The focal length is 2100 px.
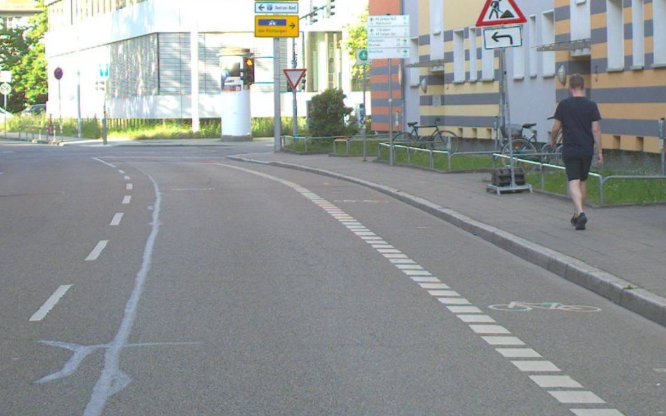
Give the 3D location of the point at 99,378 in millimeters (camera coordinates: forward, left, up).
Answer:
(12169, 1350, -977)

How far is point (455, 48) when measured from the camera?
187 feet

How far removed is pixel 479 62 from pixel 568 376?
139 ft

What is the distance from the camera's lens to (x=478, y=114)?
2119 inches

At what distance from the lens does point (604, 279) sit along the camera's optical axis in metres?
18.6

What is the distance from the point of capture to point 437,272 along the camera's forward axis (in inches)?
776

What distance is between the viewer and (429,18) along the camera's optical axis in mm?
60024

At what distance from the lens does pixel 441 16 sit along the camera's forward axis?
191 feet

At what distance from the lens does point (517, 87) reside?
1936 inches

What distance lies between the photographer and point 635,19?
3845 centimetres

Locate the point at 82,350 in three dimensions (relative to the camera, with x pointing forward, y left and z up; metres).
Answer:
(13.67, 1.62, -0.91)

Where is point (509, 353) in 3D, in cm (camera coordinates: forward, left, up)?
(1351, -114, -93)

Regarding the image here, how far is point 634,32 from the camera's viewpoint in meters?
38.4
